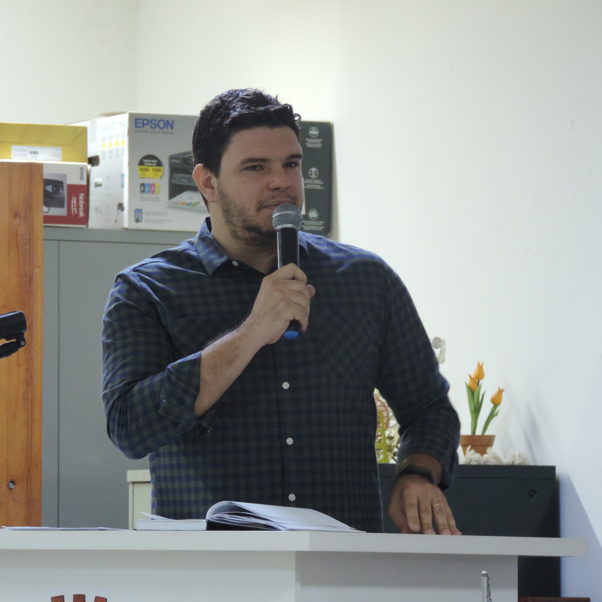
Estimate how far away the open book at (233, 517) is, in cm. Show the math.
Opposite edges: (136, 527), (352, 527)
Actual size: about 35.3 cm
Apparent size = 352 - 136 = 216 px
Focal length: about 5160 px
Depth = focal length * actual size / apparent size = 5160 * 35.3 / 216 = 843.3 cm
